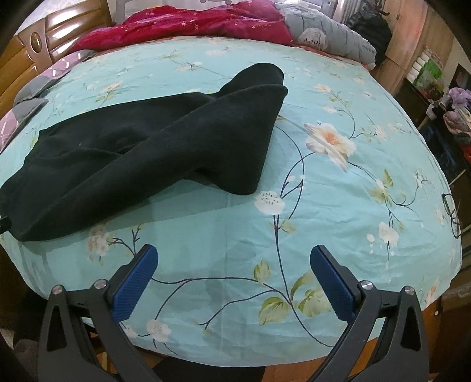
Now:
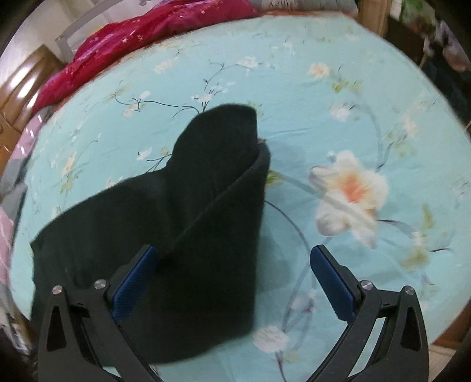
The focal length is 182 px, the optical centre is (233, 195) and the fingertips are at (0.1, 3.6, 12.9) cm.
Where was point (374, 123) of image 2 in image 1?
[353, 121]
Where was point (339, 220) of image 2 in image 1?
[321, 148]
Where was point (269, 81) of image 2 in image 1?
[287, 82]
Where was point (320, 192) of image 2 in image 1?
[309, 132]
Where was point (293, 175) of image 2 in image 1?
[293, 121]
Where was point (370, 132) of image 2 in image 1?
[348, 123]
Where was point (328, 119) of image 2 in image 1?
[321, 109]
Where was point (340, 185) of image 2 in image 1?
[323, 134]
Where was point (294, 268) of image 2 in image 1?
[290, 158]
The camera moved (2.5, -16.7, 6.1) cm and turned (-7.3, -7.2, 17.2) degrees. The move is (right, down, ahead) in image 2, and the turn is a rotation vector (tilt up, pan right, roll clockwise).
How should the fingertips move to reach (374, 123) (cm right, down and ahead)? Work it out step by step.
In image 1: (353, 121)
Lens distortion: too large to triangulate
Depth ≈ 19.0 cm
Right of the camera ≈ 20.5 cm
Down from the camera ≈ -10.4 cm
Offset = (right, down, depth) - fingertips = (20.5, -10.4, 19.0) - (0.1, 3.6, 12.9) = (20.4, -14.0, 6.1) cm
Between the fingers? no
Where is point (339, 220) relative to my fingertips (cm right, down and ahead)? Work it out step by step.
In image 1: (321, 148)
Lens distortion: too large to triangulate
Depth ≈ 15.7 cm
Right of the camera ≈ 10.5 cm
Down from the camera ≈ 2.5 cm
Offset = (right, down, depth) - fingertips = (10.5, 2.5, 15.7) - (0.1, 3.6, 12.9) = (10.4, -1.1, 2.8) cm
Between the fingers? no
